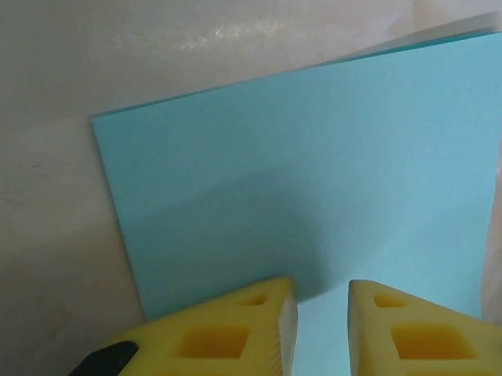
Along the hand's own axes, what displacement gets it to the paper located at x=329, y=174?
2 mm right, 25 mm up, 11 mm forward.

